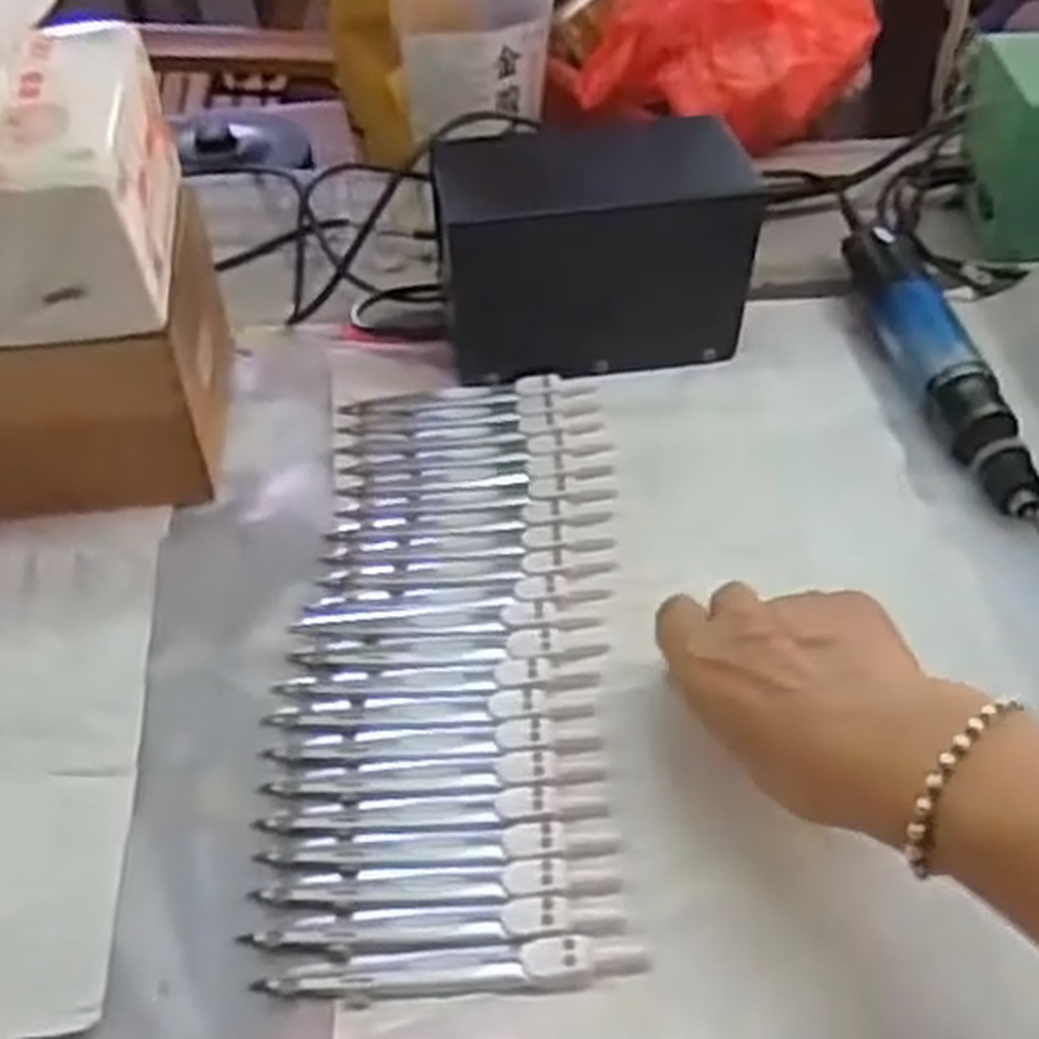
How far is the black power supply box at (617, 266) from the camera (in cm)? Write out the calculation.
Edges: (435, 224), (762, 224)
Actual size ≈ 17.3 cm
Size in the image = 762 − 435 = 327 px
Focal length ≈ 1240 px
Depth = focal length × actual size ÷ size in the image = 1240 × 17.3 ÷ 327 = 65.6 cm
